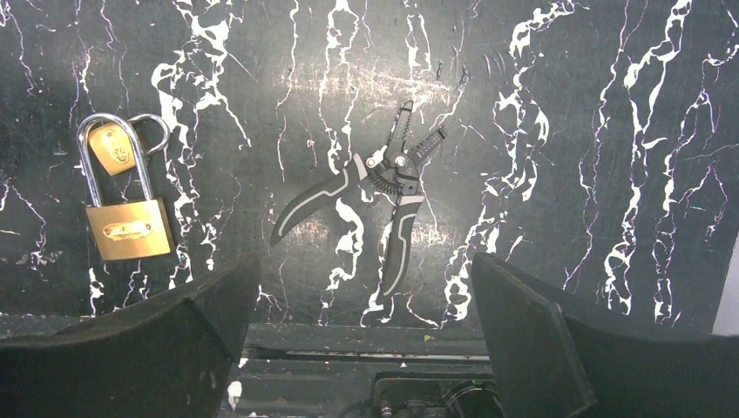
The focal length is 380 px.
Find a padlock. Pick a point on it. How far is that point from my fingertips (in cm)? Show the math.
Where the fingertips would meet: pixel (365, 261), depth ≈ 14.9 cm
Padlock: pixel (129, 225), depth ≈ 29.5 cm
Forward = object depth - fingertip depth = 29.5 - 14.9 = 14.6 cm
Right of the fingertips ≈ -18.8 cm
Down from the fingertips ≈ -0.9 cm
Straight-line distance = sqrt(forward^2 + right^2 + down^2) = sqrt(14.6^2 + (-18.8)^2 + (-0.9)^2) = 23.8 cm
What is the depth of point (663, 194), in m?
0.350
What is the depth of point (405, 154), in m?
0.314
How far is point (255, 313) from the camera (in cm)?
33.7
